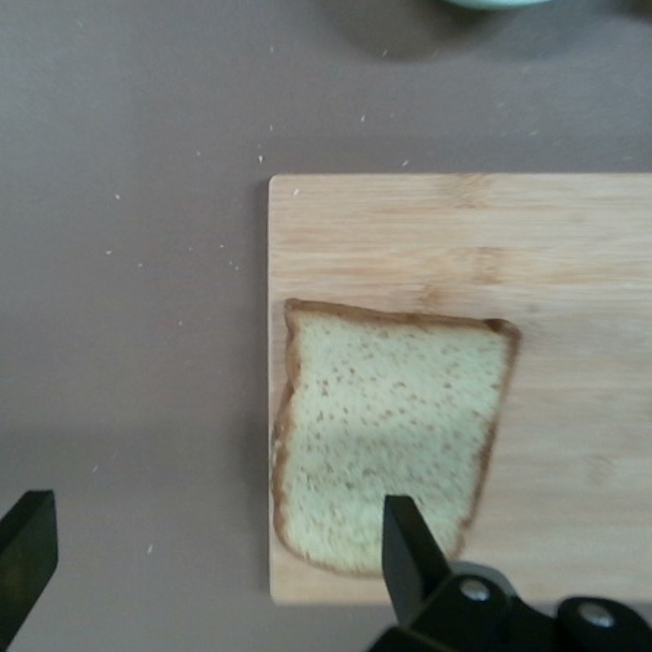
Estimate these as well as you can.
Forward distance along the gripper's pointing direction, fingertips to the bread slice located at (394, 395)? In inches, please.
5
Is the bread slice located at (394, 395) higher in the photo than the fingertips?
yes
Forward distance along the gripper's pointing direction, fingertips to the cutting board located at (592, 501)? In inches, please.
5
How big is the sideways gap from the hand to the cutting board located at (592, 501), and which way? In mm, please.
right by 194
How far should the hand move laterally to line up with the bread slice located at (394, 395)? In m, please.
right by 0.08
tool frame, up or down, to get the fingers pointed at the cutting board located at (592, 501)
down
